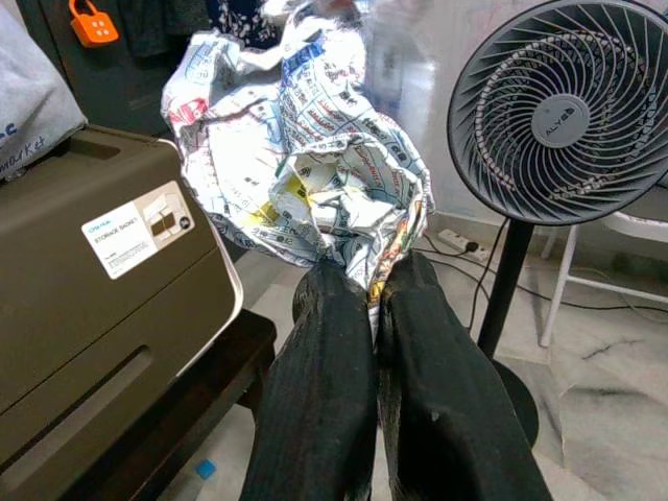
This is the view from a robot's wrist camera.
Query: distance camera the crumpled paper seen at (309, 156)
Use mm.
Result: roughly 92 mm
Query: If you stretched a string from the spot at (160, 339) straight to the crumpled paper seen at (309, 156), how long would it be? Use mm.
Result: roughly 338 mm
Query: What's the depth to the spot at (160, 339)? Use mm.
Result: roughly 379 mm
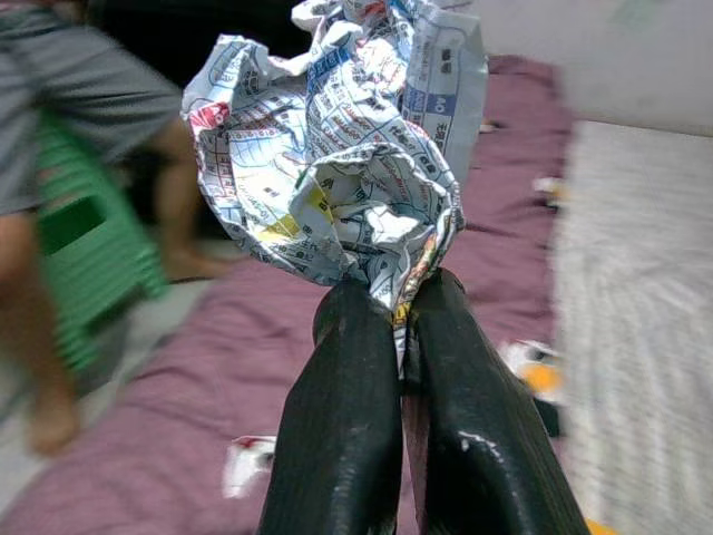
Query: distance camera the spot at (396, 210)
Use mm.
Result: roughly 91 mm
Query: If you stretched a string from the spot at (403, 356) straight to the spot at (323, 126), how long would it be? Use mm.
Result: roughly 53 mm
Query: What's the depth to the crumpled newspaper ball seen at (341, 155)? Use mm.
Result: roughly 88 mm
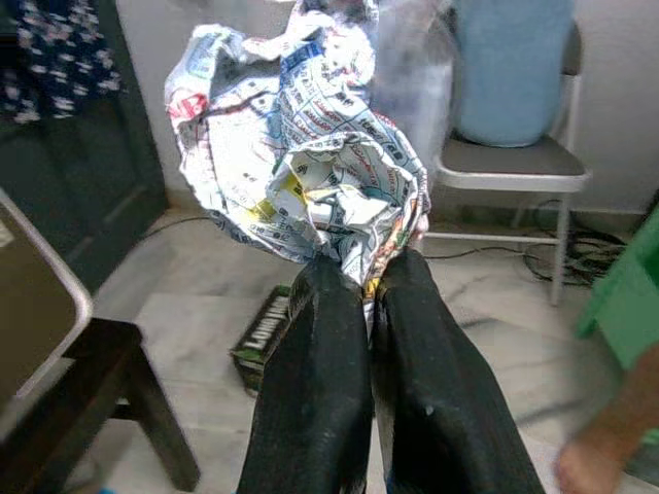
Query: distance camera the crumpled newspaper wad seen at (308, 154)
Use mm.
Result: roughly 89 mm
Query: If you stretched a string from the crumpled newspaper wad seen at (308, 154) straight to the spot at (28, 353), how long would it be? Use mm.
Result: roughly 415 mm
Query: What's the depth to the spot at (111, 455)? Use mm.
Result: roughly 844 mm
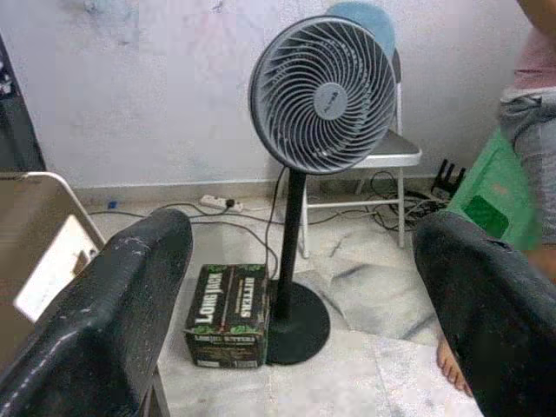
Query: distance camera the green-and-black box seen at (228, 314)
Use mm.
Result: roughly 853 mm
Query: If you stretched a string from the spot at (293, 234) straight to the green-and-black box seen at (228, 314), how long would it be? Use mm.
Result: roughly 248 mm
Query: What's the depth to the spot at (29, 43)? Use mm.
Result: roughly 1065 mm
